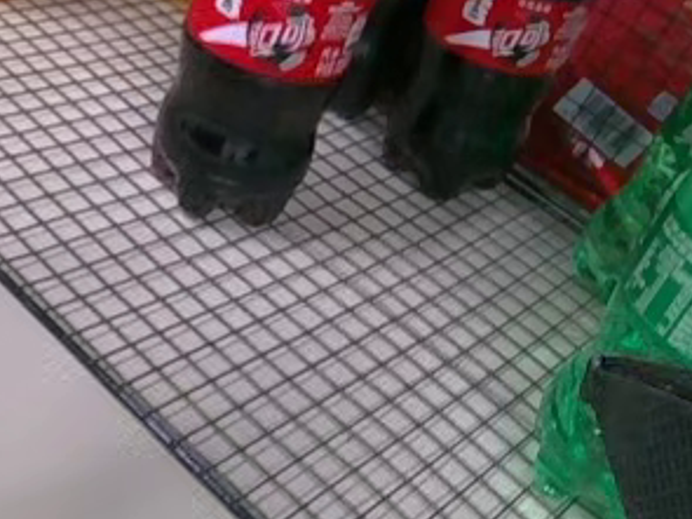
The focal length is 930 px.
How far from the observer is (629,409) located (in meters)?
0.10

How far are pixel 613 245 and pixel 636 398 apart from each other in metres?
0.33

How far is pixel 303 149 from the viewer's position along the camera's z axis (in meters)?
0.37

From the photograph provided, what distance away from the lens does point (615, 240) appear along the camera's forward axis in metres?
0.42

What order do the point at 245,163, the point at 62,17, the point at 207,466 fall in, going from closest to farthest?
the point at 207,466 < the point at 245,163 < the point at 62,17

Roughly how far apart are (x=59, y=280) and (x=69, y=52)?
0.572ft

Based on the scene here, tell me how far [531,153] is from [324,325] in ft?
0.61

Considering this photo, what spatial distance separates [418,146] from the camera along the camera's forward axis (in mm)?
440

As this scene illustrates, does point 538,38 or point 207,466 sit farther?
point 538,38

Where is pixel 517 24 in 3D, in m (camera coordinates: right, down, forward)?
(0.067, -0.094, 0.401)

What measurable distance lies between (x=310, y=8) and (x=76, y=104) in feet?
0.46

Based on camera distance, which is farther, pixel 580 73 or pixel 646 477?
pixel 580 73

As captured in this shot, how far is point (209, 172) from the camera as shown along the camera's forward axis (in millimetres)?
357

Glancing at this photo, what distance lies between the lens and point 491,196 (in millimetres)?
485

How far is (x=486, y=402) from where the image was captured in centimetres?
35.6

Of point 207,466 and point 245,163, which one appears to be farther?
point 245,163

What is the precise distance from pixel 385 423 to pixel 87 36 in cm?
26.5

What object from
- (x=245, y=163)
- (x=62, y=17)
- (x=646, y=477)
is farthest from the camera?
(x=62, y=17)

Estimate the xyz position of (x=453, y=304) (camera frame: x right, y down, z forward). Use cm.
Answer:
(4.4, 1.9, 40.1)

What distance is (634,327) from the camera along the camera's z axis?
0.961 feet

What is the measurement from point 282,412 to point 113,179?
134 millimetres

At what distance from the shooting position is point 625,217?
0.41 meters

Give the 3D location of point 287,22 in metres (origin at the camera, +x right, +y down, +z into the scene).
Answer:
(-0.021, -0.081, 0.326)
